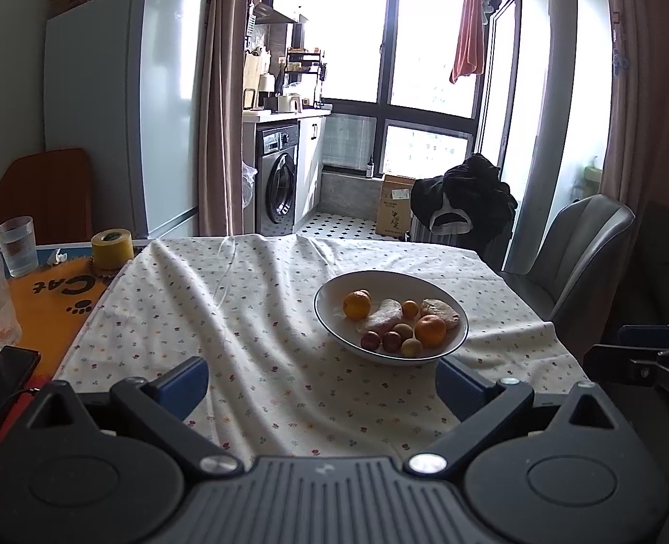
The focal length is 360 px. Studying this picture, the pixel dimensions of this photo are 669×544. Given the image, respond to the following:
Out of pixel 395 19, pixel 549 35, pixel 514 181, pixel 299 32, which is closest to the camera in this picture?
pixel 549 35

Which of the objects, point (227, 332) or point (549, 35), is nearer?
point (227, 332)

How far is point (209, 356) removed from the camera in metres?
0.398

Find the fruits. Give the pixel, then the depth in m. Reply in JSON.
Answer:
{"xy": [393, 321], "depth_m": 0.460}

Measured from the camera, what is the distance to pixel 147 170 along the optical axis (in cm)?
99.3

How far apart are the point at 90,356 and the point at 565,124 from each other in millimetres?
1611

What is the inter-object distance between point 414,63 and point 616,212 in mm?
2194

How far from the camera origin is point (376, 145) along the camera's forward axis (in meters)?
2.927

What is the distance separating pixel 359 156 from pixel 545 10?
2.050 m

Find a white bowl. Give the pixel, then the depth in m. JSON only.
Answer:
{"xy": [327, 307], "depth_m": 0.480}

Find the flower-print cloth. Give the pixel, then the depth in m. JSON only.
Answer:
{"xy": [251, 319], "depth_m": 0.471}

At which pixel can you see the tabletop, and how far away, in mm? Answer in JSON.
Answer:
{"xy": [54, 305], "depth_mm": 438}

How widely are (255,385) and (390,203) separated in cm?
247.0

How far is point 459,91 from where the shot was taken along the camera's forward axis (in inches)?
100.28

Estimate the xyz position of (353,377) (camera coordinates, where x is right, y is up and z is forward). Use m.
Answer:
(0.022, -0.122, 0.399)

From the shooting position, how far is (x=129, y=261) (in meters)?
0.554

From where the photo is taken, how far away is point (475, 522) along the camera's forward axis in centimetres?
4.3

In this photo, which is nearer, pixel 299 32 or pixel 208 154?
pixel 208 154

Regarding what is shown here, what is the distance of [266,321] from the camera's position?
0.477 meters

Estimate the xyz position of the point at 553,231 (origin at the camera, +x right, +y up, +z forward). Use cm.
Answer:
(90.0, 16.6, 126.2)

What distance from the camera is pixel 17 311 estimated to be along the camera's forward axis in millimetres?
403
